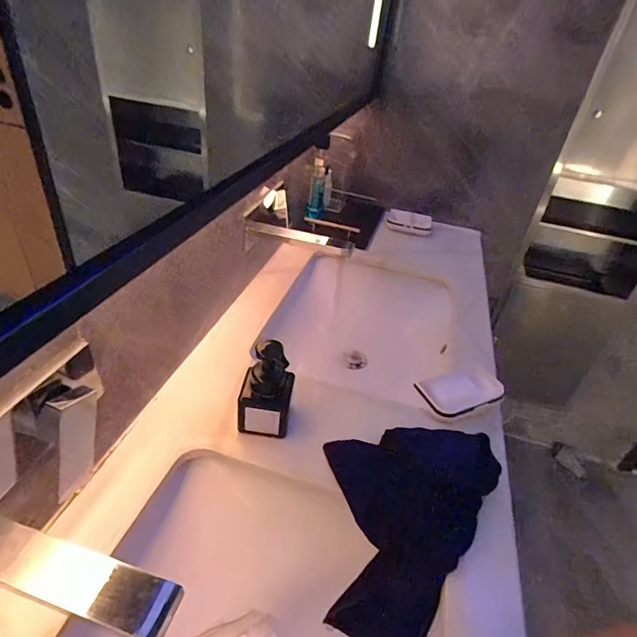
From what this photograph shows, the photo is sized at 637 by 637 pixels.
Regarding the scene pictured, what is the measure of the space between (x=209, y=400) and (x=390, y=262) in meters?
0.657

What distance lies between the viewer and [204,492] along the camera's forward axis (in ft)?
1.774

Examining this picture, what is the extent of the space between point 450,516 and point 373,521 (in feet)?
0.312

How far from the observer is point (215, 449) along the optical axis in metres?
0.546

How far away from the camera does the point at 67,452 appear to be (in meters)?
0.415

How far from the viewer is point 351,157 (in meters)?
1.346

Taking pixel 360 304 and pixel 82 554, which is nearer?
pixel 82 554

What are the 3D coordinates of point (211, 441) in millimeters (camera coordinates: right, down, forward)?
(-142, 164, 551)

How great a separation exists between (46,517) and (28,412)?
0.107 m

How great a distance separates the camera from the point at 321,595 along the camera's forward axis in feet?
1.674

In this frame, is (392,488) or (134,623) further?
(392,488)

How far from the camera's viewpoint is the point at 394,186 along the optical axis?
57.62 inches

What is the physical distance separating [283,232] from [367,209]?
0.652 m

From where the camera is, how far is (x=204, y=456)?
0.543 m

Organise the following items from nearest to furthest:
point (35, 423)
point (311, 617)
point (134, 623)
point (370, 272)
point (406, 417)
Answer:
point (134, 623) → point (35, 423) → point (311, 617) → point (406, 417) → point (370, 272)

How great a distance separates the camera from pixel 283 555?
52.7cm

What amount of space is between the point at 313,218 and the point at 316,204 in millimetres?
50

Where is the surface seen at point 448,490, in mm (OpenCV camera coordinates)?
(161, 214, 515)

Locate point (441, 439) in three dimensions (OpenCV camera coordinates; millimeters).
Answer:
(165, 162, 556)

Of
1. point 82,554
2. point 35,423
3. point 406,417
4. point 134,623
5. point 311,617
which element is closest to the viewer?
point 134,623

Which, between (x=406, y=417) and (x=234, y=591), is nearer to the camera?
(x=234, y=591)

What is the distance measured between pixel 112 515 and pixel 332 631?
29.2 centimetres

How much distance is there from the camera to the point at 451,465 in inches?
20.81
